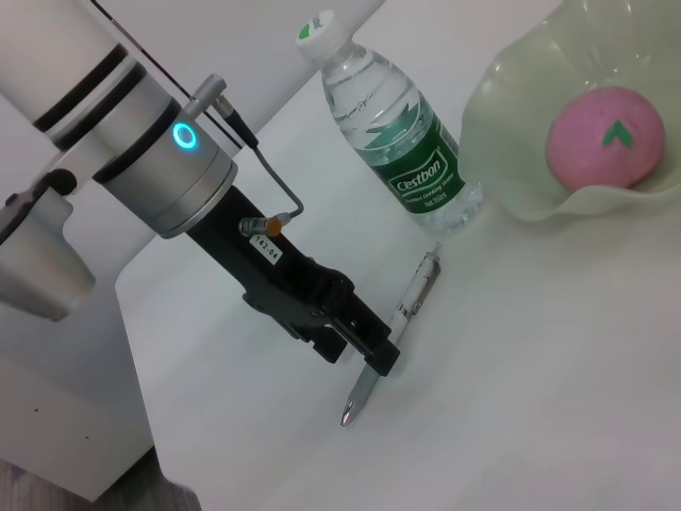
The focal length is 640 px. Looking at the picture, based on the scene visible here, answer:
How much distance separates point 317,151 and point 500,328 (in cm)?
36.8

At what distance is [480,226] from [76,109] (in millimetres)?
285

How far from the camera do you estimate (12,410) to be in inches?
64.07

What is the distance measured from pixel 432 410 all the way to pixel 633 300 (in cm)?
13.1

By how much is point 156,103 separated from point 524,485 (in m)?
0.26

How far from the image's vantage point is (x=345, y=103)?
0.42m

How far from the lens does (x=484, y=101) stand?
46.7cm

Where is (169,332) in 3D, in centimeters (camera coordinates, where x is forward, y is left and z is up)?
(65.6, 18.1, -7.6)

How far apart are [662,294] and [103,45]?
0.30m

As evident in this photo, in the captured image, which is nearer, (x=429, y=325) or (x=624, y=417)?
(x=624, y=417)

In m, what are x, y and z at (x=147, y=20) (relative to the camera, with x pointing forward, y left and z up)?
(0.751, 0.231, 0.274)

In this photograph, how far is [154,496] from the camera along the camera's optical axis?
5.770 ft

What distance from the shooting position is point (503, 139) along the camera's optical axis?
0.46 metres

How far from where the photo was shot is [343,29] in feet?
1.31

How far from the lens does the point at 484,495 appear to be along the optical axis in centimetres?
33.7

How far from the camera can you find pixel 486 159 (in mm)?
437

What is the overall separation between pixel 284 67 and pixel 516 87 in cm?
44.0

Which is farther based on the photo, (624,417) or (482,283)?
(482,283)

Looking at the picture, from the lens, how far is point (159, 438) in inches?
21.73

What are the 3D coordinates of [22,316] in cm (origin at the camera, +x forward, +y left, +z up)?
(80.3, 40.1, -7.3)

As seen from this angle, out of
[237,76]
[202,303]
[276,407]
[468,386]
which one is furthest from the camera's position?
[237,76]

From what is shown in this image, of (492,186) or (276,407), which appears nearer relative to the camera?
(492,186)

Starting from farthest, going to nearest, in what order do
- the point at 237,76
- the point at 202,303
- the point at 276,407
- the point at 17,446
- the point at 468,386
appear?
the point at 17,446 > the point at 237,76 > the point at 202,303 > the point at 276,407 > the point at 468,386
